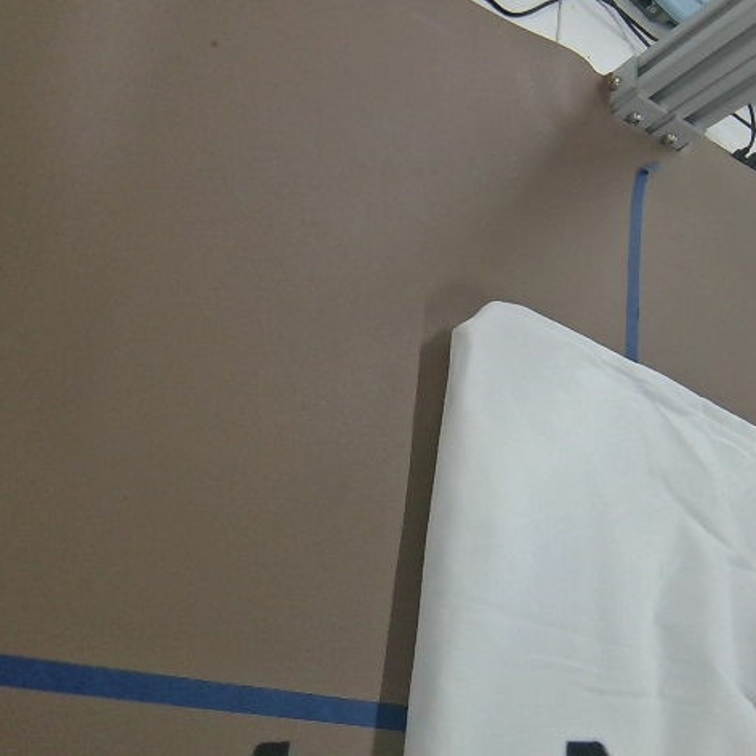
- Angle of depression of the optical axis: 58 degrees
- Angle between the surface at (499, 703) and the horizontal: 1 degree
